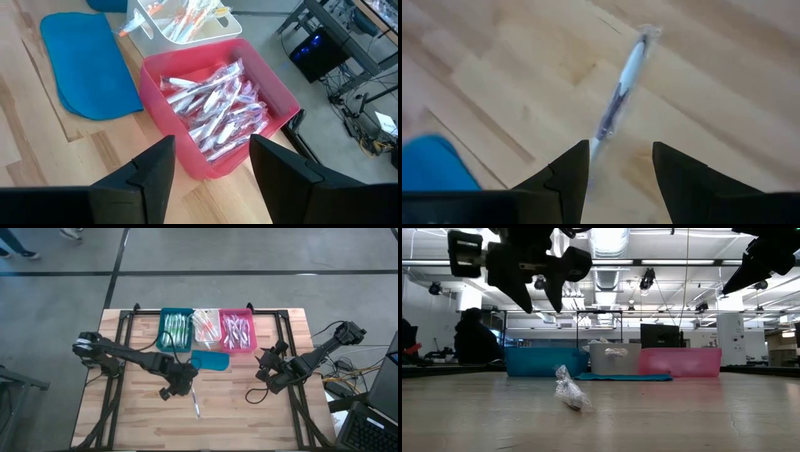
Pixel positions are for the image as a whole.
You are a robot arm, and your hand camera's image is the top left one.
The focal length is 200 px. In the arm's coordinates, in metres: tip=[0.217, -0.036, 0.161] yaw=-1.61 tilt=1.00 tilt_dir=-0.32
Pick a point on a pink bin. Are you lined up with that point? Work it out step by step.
Pink bin: at (217, 112)
Going straight down, the gripper lands at: (148, 200)
Gap right in the picture ≈ 0.088 m
Gap up in the picture ≈ 0.136 m
Picture right, in the arm's axes = (cos(yaw), sin(yaw)) = (cos(-1.61), sin(-1.61)) = (-0.039, -0.999)
Picture up, in the arm's axes = (-sin(yaw), cos(yaw)) = (0.999, -0.039)
Move = gap right * picture right + gap up * picture up = 0.088 * (-0.039, -0.999) + 0.136 * (0.999, -0.039) = (0.132, -0.093) m
Target = tip + move = (0.217, -0.036) + (0.132, -0.093) = (0.349, -0.129) m
Length of the move = sqrt(0.132^2 + (-0.093)^2) = 0.161 m
Lined up (within 0.02 m)? 0.161 >= 0.02, so no
